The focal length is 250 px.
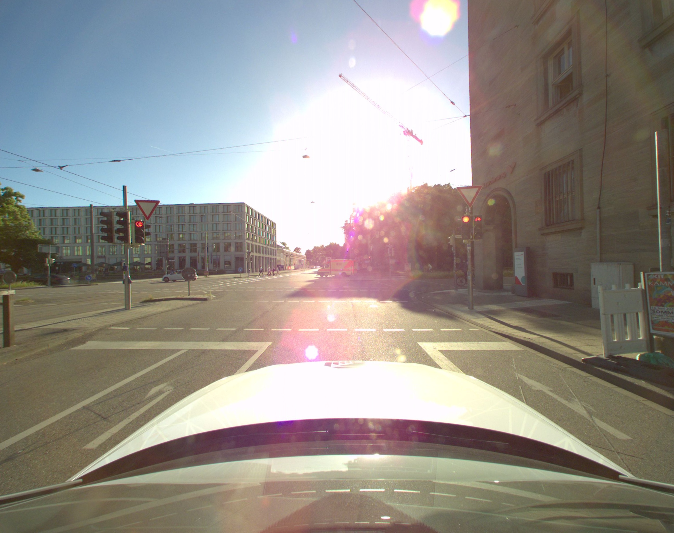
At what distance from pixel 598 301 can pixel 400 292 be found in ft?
36.9

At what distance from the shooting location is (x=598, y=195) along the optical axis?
7.35m

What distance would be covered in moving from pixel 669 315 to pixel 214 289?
19.6m

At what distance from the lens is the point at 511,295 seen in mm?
10480

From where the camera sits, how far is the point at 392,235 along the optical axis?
42.9 meters

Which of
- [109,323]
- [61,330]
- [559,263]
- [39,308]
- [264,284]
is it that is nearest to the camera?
[61,330]

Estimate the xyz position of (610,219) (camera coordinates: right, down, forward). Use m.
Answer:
(7.51, -1.26, 7.05)

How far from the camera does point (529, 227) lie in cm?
1010

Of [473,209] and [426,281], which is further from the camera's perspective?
[426,281]

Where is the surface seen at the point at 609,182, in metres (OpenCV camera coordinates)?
(7.46, -2.26, 7.02)

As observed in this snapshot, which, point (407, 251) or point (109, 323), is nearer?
point (109, 323)

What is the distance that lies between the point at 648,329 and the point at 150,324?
10.2 meters

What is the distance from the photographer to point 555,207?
8.83 m

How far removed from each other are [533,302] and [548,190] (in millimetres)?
4107

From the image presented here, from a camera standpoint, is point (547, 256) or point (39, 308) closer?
point (547, 256)

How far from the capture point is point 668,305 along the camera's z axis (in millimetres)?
3467

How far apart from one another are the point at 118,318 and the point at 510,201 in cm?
1530

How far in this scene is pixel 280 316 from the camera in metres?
7.95

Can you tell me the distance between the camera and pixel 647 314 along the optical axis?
3.62 meters

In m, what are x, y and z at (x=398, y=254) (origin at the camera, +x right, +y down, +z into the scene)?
(9.74, -1.80, 43.18)

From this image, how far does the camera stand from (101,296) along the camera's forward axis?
1540cm

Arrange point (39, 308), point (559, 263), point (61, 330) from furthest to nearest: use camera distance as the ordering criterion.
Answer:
point (39, 308) → point (559, 263) → point (61, 330)

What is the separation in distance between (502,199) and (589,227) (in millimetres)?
6213
